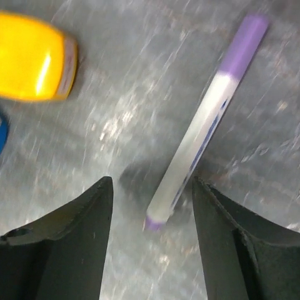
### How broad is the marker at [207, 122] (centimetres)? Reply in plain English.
1.3 cm wide.

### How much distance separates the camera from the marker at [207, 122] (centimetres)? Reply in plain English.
Roughly 14.4 cm.

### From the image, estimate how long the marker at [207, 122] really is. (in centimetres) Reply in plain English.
Somewhere around 12.9 cm.

